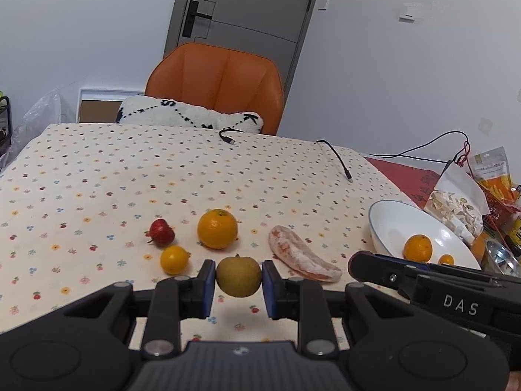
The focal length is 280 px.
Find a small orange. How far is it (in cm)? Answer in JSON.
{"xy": [419, 247], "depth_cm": 29.5}
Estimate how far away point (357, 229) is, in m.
0.362
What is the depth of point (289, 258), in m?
0.260
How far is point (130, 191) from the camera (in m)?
0.311
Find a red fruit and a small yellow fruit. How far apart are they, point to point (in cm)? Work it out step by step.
Red fruit: pixel (161, 234), depth ≈ 24.1 cm
Small yellow fruit: pixel (174, 258), depth ≈ 21.9 cm
Gap across the image ≈ 2.4 cm
Depth gap = 24.1 - 21.9 = 2.2 cm
Straight-line distance = √(gap across the image² + depth gap²) = √(2.4² + 2.2²) = 3.3 cm
